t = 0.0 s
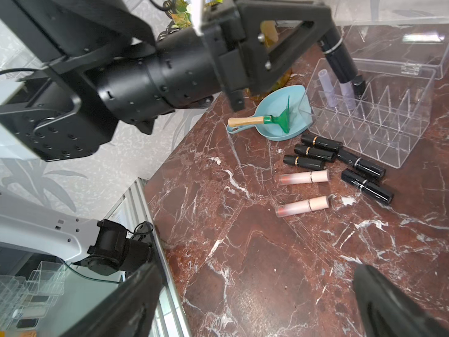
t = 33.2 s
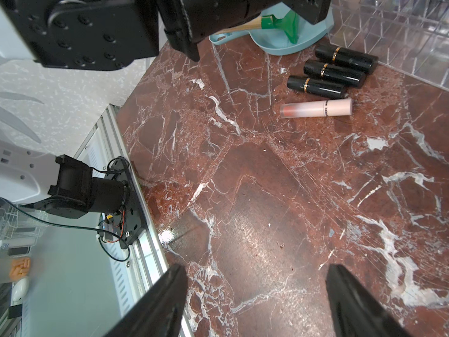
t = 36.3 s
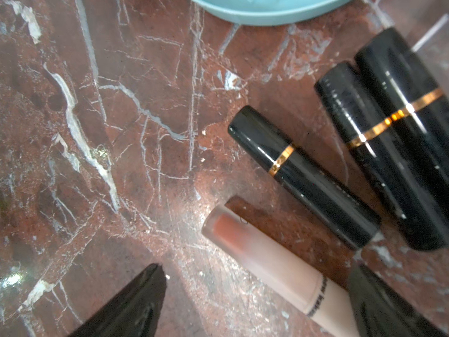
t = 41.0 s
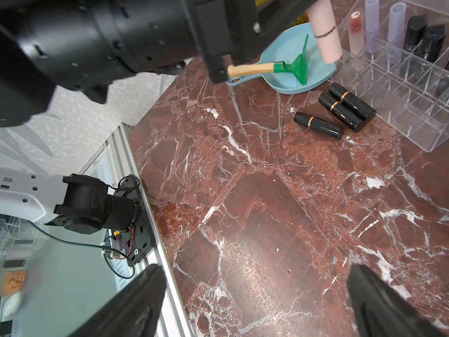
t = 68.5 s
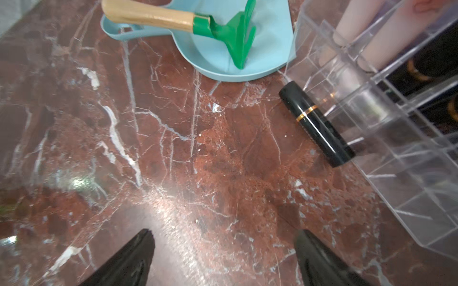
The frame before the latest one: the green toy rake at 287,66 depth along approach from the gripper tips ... 357 mm
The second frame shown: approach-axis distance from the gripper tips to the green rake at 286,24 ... 319 mm
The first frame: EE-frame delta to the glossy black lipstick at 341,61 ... right: 82 mm / up: 73 mm / forward: 156 mm
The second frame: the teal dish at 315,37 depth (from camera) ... 301 mm
